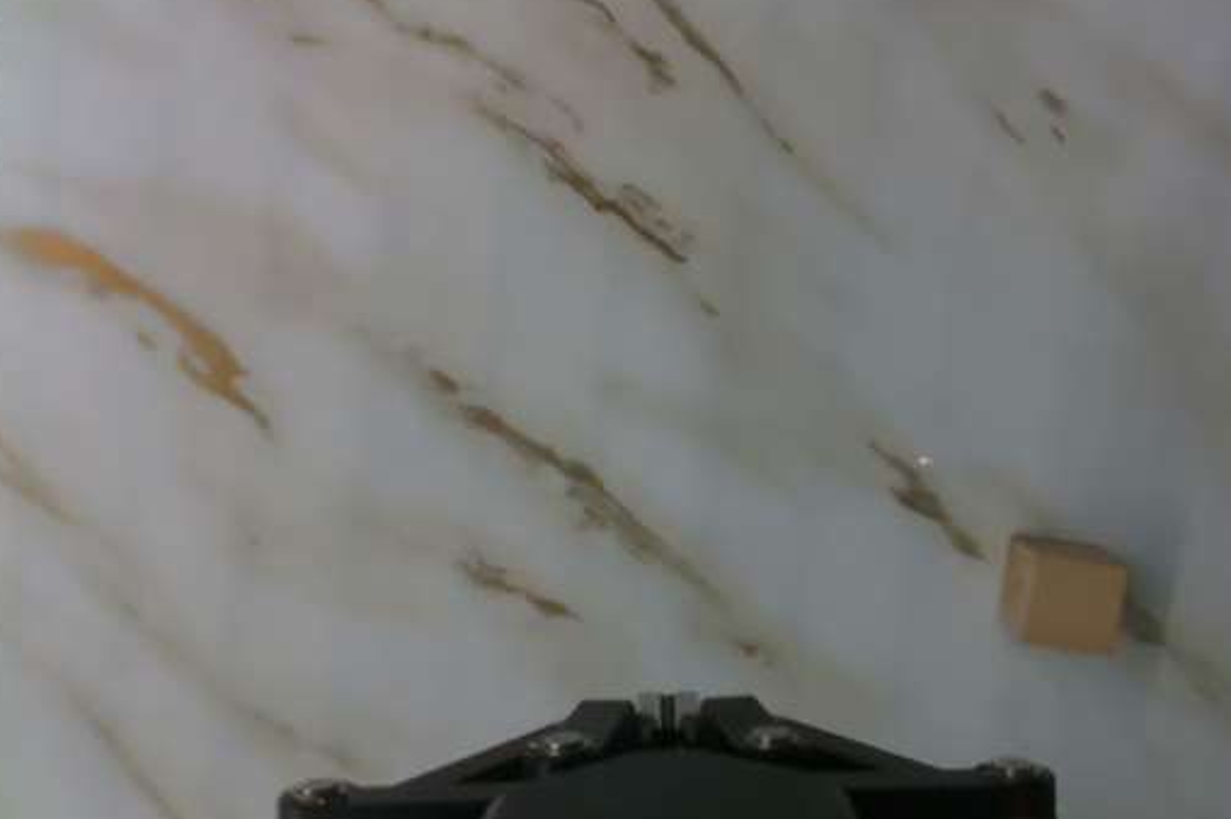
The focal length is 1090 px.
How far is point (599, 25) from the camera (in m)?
0.37
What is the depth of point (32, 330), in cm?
38.6
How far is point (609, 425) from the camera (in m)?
0.39
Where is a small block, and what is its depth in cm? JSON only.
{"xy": [1065, 577], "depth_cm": 36.4}
